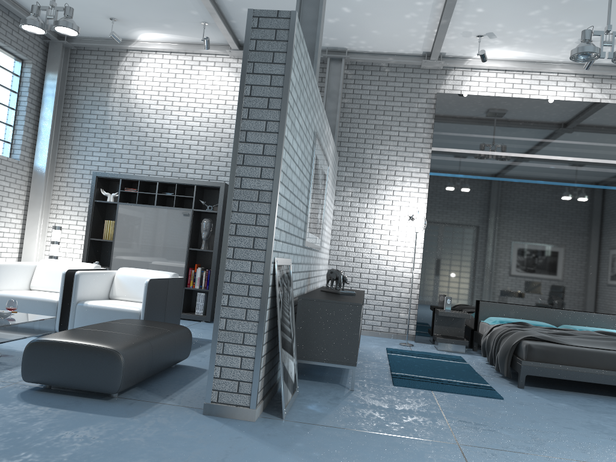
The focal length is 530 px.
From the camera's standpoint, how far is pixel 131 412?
3.10m

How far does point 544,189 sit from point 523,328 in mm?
2215

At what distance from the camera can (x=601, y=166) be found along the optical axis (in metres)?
7.18

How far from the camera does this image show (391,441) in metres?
3.05

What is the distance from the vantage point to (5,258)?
767 centimetres

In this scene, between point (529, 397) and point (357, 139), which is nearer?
point (529, 397)

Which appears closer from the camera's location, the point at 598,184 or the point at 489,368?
the point at 489,368

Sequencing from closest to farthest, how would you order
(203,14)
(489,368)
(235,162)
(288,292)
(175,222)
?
1. (235,162)
2. (288,292)
3. (489,368)
4. (203,14)
5. (175,222)

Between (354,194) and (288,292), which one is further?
(354,194)

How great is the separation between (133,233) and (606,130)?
6.61 metres

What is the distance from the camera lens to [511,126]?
7.35 metres

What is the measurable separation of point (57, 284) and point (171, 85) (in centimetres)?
375

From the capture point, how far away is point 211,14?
6.59 m

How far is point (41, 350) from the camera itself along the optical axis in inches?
130

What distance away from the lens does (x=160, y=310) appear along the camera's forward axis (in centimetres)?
523

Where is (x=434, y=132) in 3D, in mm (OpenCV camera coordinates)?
(1772, -1385, 7466)

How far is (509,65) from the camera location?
7.31 meters

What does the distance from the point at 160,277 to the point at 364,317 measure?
3.15 metres

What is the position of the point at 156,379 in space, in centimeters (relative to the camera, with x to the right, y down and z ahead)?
(-111, 109, 390)

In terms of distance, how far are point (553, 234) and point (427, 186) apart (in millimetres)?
1793

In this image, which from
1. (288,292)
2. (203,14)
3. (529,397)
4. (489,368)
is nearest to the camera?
(288,292)

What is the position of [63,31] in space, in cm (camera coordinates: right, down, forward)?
(-262, -214, 572)

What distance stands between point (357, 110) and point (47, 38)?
4.80 meters
